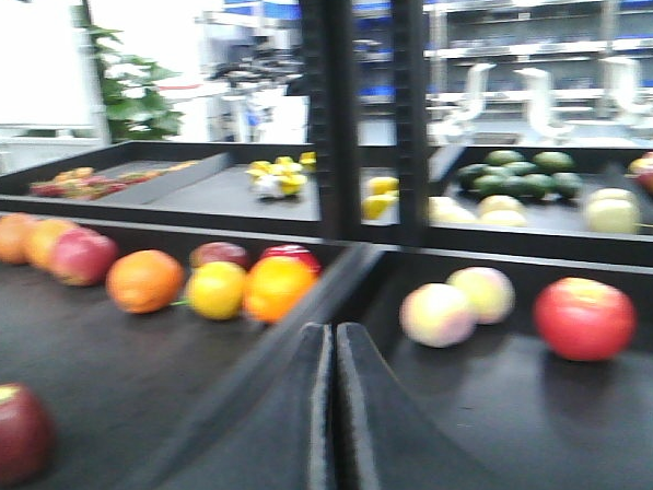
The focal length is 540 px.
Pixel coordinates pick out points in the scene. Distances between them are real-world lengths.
### How far is the spot at pixel x=74, y=171 to the spot at pixel x=137, y=447?
1.339 m

### Which object has the greater depth, the spot at pixel x=523, y=172 or the spot at pixel x=73, y=343?
the spot at pixel x=523, y=172

### What distance separates the spot at pixel x=74, y=171 from the camera?
1.662 m

### Camera distance of the spot at pixel x=137, y=447?
0.533 m

### Which is nearer to us in this shot, the spot at pixel x=127, y=326 or the spot at pixel x=11, y=183?
the spot at pixel x=127, y=326

### distance from camera to the spot at pixel x=179, y=317?
0.789 m

